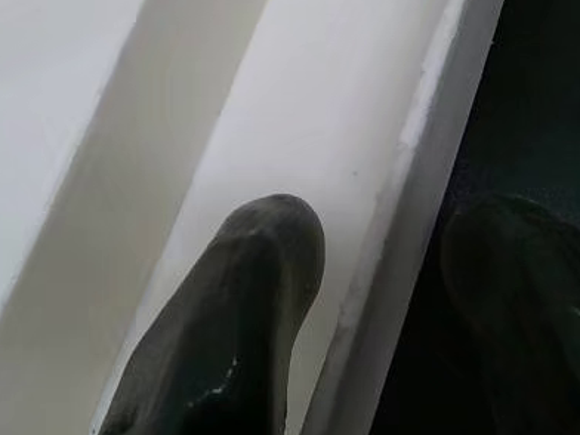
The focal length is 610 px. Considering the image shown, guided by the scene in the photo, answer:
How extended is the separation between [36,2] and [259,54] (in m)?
0.116

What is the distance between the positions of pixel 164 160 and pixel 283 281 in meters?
0.085

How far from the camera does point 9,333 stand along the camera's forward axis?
125 mm

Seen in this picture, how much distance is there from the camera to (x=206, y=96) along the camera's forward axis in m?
0.157

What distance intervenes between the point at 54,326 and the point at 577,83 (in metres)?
0.117

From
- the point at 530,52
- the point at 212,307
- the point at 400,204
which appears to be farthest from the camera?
the point at 530,52

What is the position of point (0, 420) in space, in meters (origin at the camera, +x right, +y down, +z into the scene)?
(-0.058, 0.041, 0.126)

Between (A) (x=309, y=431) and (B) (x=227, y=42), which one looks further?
(B) (x=227, y=42)

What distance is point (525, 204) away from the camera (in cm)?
8.2

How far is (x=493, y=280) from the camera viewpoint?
78 millimetres

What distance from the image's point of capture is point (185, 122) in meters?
0.154

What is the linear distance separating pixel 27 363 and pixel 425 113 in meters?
0.094

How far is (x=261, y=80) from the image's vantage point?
0.514 ft

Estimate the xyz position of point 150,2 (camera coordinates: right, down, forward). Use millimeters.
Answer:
(-33, -51, 142)

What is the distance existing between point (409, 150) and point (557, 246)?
30 millimetres

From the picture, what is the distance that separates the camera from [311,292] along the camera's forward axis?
0.092 m

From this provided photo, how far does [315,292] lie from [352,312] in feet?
0.036

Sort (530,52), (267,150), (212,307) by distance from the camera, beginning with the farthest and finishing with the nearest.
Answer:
1. (267,150)
2. (530,52)
3. (212,307)

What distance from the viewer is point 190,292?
71 millimetres

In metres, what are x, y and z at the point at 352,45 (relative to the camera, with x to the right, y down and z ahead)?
(0.016, -0.043, 0.146)

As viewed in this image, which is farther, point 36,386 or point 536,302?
point 36,386

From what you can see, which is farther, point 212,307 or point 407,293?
point 407,293

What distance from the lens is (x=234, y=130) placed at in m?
0.156
